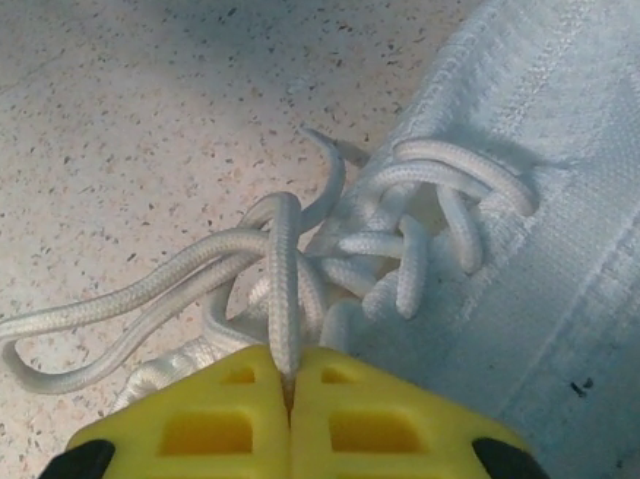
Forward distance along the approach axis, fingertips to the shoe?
3.4 cm

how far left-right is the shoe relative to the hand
right: 5.3 cm

